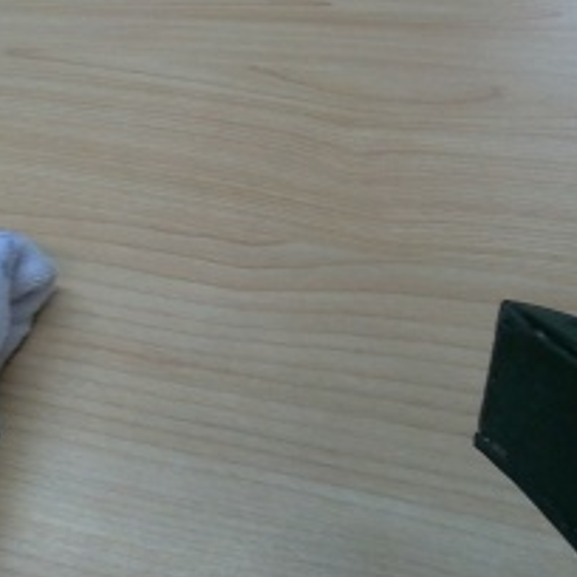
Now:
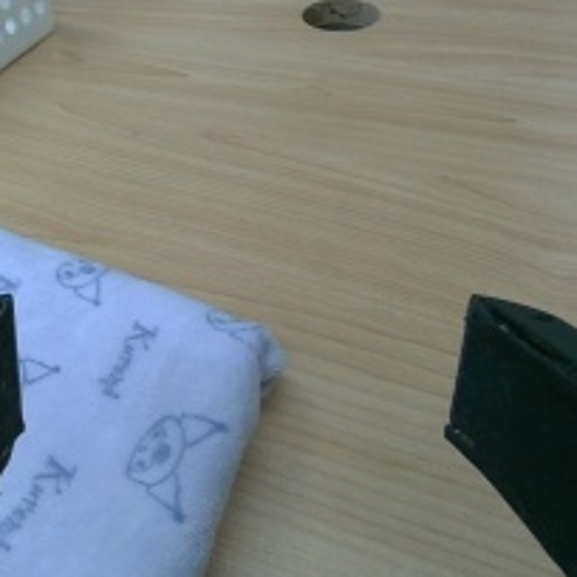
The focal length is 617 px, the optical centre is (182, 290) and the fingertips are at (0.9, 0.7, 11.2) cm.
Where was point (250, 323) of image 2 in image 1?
out of view
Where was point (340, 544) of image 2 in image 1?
[108, 452]
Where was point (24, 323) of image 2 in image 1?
out of view
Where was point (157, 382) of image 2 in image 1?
out of view
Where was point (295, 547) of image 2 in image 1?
[60, 462]
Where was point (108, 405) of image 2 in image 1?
out of view
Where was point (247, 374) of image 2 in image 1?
out of view
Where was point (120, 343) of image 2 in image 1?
out of view
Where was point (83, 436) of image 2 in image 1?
out of view
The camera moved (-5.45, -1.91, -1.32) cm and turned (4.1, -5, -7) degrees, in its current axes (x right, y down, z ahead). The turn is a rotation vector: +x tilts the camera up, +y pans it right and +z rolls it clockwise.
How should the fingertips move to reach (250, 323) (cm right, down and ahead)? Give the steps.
Same point in image 1: out of view, so can't triangulate
Depth by eye ~ 19.0 cm
Right of the camera = (x - centre x) * depth / focal length = (250 - 182) * 19.0 / 617 = 2.1 cm
Down from the camera = (y - centre y) * depth / focal length = (323 - 290) * 19.0 / 617 = 1.0 cm
Offset = (right, down, depth) - fingertips = (2.1, 1.0, 19.0) - (0.9, 0.7, 11.2) = (1.2, 0.3, 7.8) cm
Is that point where the fingertips would close? no
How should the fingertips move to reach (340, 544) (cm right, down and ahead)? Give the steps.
Same point in image 1: (108, 452)
Lens distortion: small
Corrected for the turn = (108, 452) rotated by (-4.1, 5, 7) degrees = (139, 491)
Parallax in x = 139 - 340 = -201 px
Pixels from centre = 139 - 182 = -43 px
Depth = (focal length * move right - pixels from centre * move ahead) / parallax = (617 * (-5.45) - (-43) * (-1.32)) / (-201) = (-3362.65 - 56.76) / (-201) = -3419.41 / (-201) = 17.0 cm
Right of the camera = (x - centre x) * depth / focal length = (340 - 182) * 17.0 / 617 = 4.4 cm
Down from the camera = (y - centre y) * depth / focal length = (544 - 290) * 17.0 / 617 = 7.0 cm
Offset = (right, down, depth) - fingertips = (4.4, 7.0, 17.0) - (0.9, 0.7, 11.2) = (3.5, 6.3, 5.8) cm
Is that point where the fingertips would close? no
